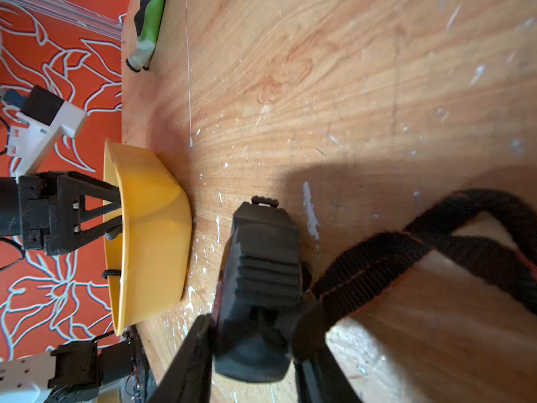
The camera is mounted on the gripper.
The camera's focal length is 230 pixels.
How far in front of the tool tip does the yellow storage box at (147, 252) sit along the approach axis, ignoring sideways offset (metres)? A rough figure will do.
Approximately 0.10 metres
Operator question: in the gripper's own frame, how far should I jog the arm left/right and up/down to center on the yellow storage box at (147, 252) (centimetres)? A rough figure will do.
Left 10 centimetres, down 4 centimetres
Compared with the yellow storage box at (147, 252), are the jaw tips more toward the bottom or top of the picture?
Bottom
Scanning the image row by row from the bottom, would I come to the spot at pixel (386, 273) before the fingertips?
No
